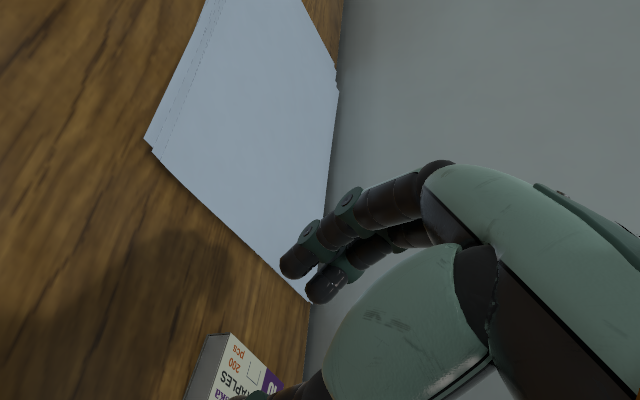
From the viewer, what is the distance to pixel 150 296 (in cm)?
17.1

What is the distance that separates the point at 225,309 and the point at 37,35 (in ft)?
0.438

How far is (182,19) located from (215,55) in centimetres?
2.4

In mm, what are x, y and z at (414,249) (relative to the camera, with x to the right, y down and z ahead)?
(61, 32, 285)

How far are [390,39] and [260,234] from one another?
0.887 ft

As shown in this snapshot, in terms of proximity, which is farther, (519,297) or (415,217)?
(415,217)

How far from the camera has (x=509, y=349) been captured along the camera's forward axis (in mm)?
64

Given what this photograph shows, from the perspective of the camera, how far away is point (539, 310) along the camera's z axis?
6.1 cm

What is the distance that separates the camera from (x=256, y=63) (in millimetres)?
278

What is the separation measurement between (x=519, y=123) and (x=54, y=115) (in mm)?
277

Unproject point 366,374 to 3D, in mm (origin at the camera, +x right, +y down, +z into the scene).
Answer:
(8, 31, 79)

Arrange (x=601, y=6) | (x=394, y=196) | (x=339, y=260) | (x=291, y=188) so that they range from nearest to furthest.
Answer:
(x=394, y=196) → (x=339, y=260) → (x=291, y=188) → (x=601, y=6)

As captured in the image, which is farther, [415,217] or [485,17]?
[485,17]

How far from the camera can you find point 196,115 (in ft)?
0.697

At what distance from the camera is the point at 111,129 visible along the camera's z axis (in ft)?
0.551

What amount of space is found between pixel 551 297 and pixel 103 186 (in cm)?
14.9

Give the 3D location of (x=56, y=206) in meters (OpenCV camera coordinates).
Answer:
(-0.085, 0.002, 0.142)

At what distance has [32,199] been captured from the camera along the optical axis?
13.6 centimetres

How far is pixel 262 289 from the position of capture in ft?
0.795

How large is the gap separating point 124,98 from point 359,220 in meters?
0.107

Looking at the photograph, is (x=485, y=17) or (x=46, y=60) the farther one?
(x=485, y=17)

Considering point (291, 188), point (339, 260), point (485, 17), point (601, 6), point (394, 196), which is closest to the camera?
point (394, 196)

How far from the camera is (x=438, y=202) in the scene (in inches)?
3.91
